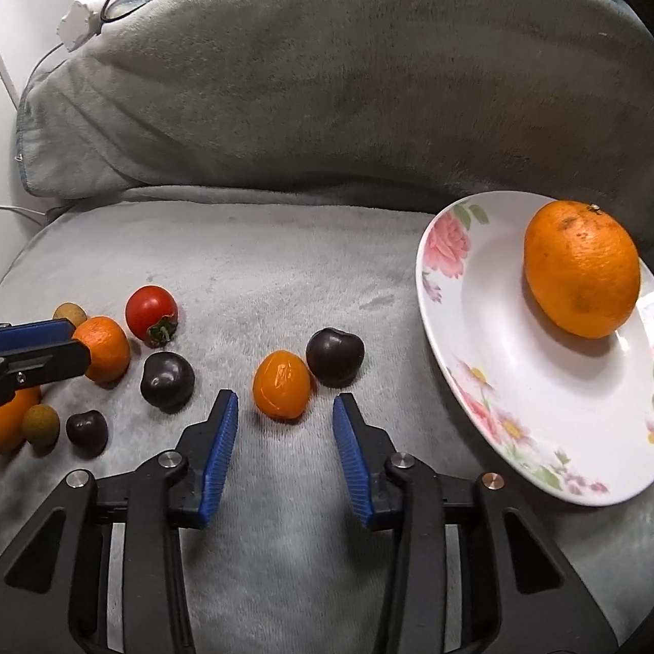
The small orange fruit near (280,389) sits 12cm from the camera.
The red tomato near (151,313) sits 16cm from the camera.
